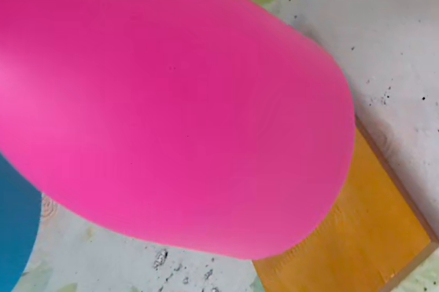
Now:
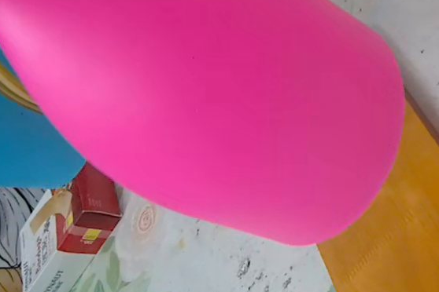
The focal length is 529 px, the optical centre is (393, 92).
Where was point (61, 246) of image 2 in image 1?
out of view
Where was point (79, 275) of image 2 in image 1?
out of view
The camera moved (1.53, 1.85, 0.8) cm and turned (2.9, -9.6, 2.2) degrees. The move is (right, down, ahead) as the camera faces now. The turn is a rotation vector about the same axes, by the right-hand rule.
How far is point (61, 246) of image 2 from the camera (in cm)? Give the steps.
Same point in image 1: out of view, so can't triangulate
Estimated depth: about 58.5 cm
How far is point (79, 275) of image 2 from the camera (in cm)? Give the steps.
Same point in image 1: out of view, so can't triangulate
Estimated depth: about 62.3 cm
